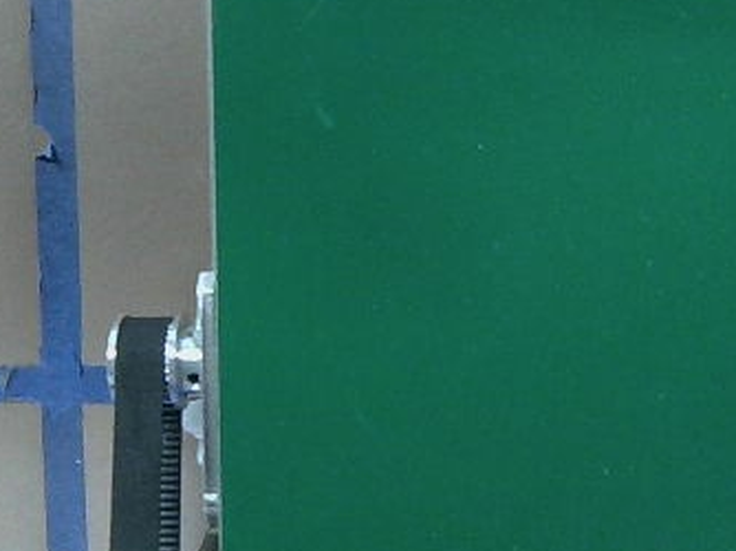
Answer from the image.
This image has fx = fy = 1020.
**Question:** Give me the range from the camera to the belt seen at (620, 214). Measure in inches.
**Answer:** 7.4 in

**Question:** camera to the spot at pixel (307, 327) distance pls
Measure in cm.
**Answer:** 19.1 cm

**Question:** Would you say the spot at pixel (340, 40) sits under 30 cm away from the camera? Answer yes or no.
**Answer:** yes

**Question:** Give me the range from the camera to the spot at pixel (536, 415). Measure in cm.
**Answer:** 19.2 cm

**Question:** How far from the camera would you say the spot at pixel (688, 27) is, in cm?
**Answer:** 18.2 cm

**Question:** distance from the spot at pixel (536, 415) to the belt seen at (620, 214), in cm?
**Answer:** 4.1 cm

